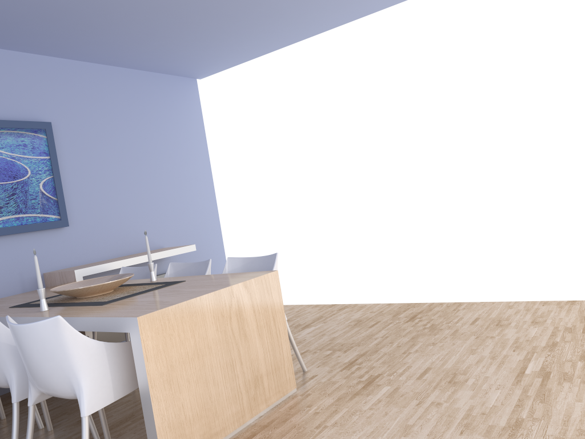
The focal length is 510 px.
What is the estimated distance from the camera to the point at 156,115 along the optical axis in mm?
5366

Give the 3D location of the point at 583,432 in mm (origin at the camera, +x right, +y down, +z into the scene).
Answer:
(1165, 853, 2031)

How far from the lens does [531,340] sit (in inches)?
126

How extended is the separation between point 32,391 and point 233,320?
96cm

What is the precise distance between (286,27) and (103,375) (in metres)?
3.59

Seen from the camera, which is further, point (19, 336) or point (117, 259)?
point (117, 259)

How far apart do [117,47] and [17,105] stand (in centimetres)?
97

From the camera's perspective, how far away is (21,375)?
2.43 m

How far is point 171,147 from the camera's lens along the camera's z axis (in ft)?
18.0

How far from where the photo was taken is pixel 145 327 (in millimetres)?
2158

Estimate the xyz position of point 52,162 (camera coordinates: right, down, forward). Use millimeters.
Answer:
(-2031, -482, 4293)

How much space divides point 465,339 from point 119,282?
7.49ft

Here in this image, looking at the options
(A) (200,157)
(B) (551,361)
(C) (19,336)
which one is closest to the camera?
(C) (19,336)

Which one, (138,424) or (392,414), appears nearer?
(392,414)

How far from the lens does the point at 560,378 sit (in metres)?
2.57

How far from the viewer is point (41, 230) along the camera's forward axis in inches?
163

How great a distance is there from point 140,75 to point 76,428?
11.7 feet

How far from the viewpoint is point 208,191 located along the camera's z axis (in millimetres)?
5873

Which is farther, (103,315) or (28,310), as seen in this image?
(28,310)

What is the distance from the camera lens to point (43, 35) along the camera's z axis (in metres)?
3.97

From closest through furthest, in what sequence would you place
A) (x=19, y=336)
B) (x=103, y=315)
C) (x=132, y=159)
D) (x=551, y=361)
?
(x=19, y=336) < (x=103, y=315) < (x=551, y=361) < (x=132, y=159)

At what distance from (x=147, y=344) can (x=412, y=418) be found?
4.16ft

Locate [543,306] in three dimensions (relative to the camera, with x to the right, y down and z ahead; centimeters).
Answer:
(193, 67, 391)
